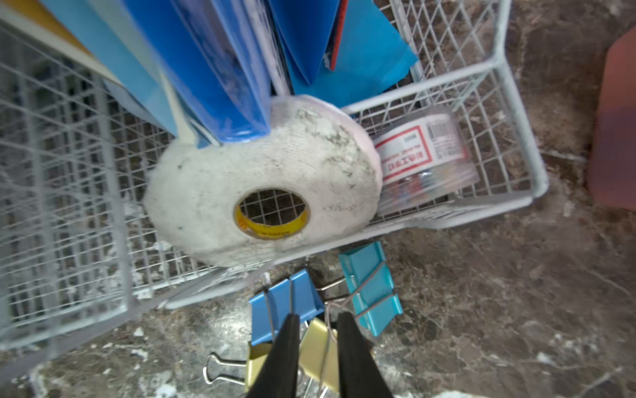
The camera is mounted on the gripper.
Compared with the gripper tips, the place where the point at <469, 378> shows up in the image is lower.
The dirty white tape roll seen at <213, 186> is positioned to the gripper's left.
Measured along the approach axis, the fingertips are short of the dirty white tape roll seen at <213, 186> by 3.4 centimetres.
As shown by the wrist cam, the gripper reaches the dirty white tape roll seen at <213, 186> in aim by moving up.
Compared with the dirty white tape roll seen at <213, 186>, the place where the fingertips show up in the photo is lower.
